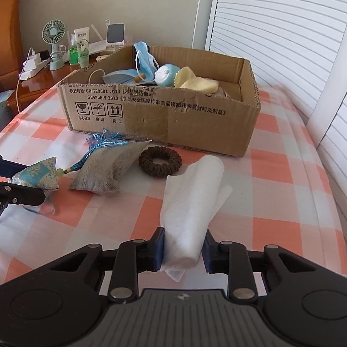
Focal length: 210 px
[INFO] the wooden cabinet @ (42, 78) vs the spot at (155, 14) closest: The wooden cabinet @ (42, 78)
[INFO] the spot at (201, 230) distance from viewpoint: 5.0 inches
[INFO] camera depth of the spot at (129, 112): 9.1 inches
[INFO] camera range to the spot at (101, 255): 3.5 inches
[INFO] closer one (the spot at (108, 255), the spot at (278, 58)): The spot at (108, 255)
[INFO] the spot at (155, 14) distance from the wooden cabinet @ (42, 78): 21.9 inches
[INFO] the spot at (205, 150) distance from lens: 9.9 inches
